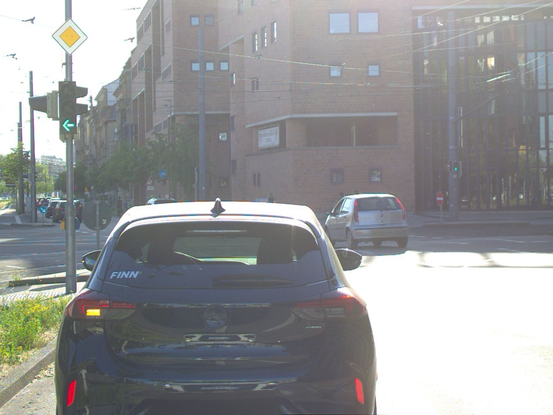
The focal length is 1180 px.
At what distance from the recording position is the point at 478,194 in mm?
73232

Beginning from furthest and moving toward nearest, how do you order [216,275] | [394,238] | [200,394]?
[394,238] → [216,275] → [200,394]

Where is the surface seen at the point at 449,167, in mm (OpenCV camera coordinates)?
(10831, -2478, 74093)

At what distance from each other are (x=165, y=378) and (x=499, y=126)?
6865 cm

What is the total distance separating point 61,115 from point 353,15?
199ft

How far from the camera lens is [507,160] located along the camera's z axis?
72321 millimetres

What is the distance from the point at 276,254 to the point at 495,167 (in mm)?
68125

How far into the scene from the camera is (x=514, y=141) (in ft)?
259

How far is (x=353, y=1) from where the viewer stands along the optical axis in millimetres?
74484

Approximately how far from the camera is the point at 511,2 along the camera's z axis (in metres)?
74.0

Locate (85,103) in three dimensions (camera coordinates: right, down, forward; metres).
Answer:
(-2.88, -1.55, 17.82)

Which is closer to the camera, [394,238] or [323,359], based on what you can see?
[323,359]

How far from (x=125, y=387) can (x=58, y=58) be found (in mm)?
12973

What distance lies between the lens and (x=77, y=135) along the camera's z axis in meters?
18.0

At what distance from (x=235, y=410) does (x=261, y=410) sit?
129 mm

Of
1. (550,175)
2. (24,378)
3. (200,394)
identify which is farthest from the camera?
(550,175)

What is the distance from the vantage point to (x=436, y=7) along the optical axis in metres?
74.2

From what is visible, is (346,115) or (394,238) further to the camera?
(346,115)

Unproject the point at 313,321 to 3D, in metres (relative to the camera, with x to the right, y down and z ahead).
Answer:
(0.18, 0.55, 5.77)

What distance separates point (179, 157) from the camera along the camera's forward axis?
79.0 m

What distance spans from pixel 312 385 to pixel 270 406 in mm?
230

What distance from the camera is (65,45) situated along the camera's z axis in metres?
17.7

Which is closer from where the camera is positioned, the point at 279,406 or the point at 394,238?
the point at 279,406
